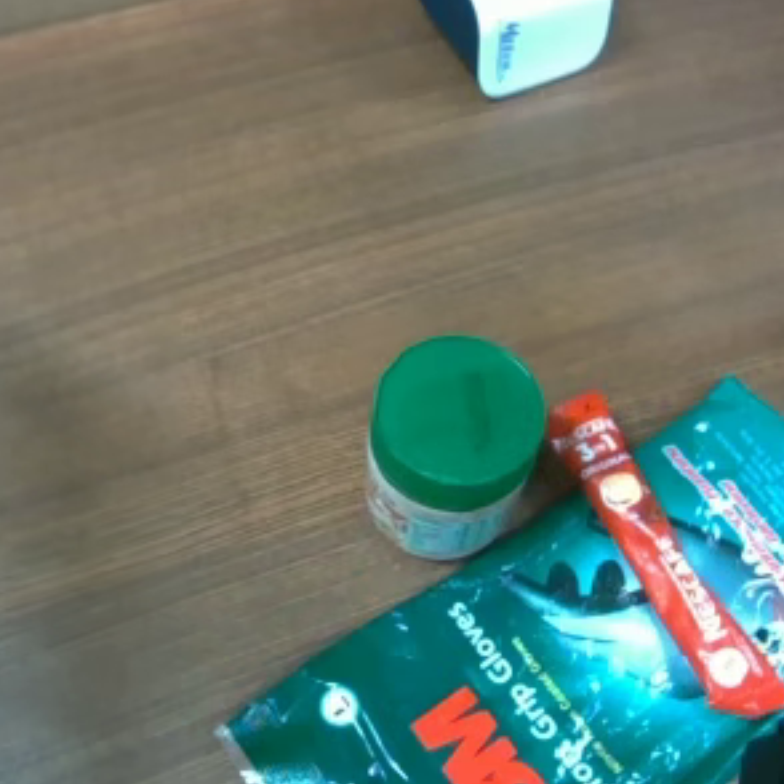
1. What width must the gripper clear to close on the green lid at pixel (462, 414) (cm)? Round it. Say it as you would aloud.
six centimetres
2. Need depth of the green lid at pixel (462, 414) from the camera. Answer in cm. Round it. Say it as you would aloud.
thirty-three centimetres
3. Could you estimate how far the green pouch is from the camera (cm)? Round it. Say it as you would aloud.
thirty-three centimetres
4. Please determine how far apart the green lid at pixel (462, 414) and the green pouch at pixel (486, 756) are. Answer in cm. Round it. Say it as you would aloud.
thirteen centimetres
